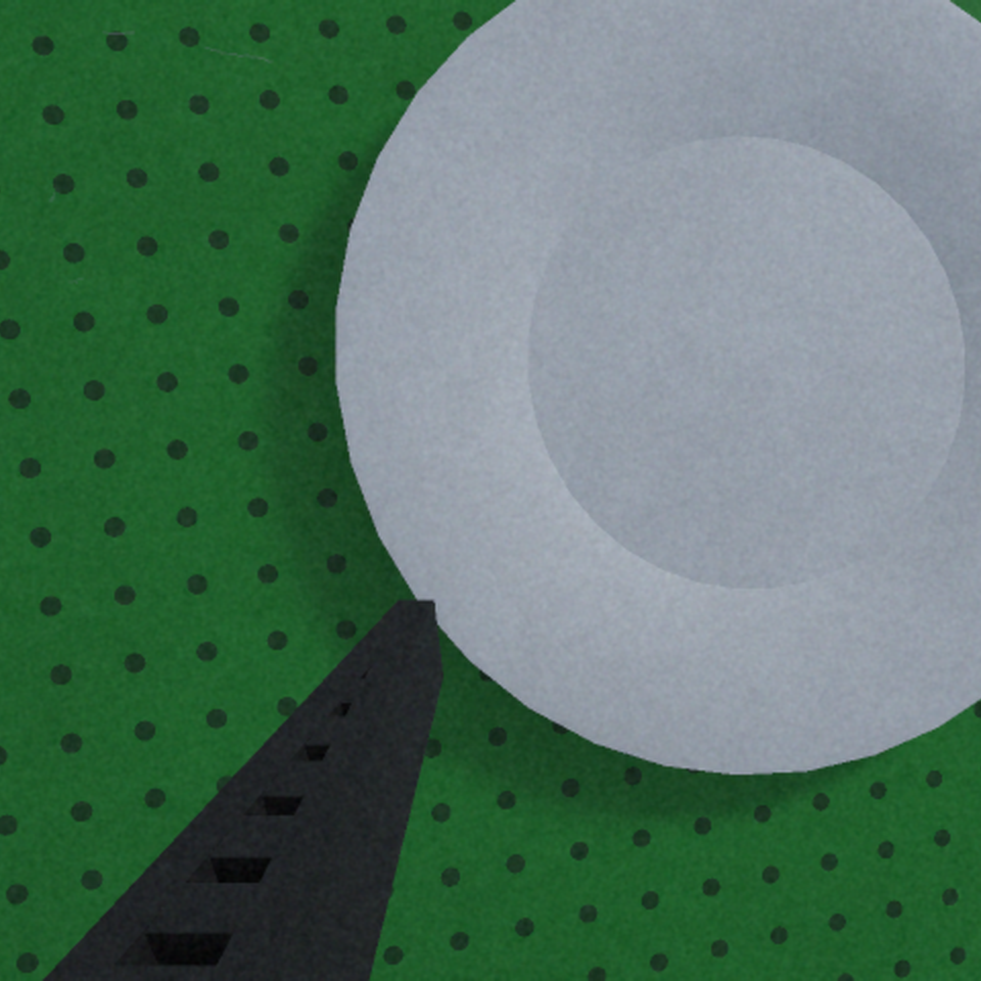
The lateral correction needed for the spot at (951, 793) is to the right.
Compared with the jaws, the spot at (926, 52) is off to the right.
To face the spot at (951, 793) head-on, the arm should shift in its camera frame down.
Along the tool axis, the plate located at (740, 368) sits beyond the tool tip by 12.6 cm.
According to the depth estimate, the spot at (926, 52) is 19.9 cm from the camera.
